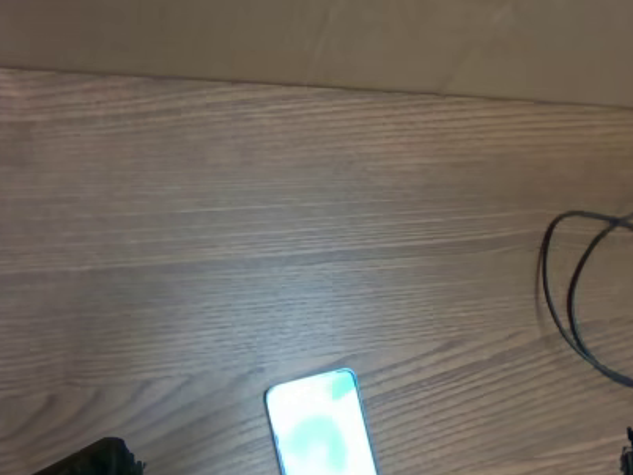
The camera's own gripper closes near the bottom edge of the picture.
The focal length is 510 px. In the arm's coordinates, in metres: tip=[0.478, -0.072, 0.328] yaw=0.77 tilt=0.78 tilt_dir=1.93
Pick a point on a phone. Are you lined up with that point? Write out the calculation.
Phone: at (314, 403)
Where the gripper would land if lowered straight down: (221, 424)
Error right in the image ≈ 0.070 m
Error up in the image ≈ 0.017 m
Image right, in the arm's axes = (cos(yaw), sin(yaw)) = (cos(0.77), sin(0.77)) = (0.718, 0.696)
Image up, in the arm's axes = (-sin(yaw), cos(yaw)) = (-0.696, 0.718)
Move = error right · image right + error up · image up = 0.070 · (0.718, 0.696) + 0.017 · (-0.696, 0.718) = (0.038, 0.061) m
New position = tip + move = (0.478, -0.072) + (0.038, 0.061) = (0.516, -0.011) m
Distance to move = √(0.038² + 0.061²) = 0.072 m
Lined up (within 0.02 m)? 0.072 ≥ 0.02, so no
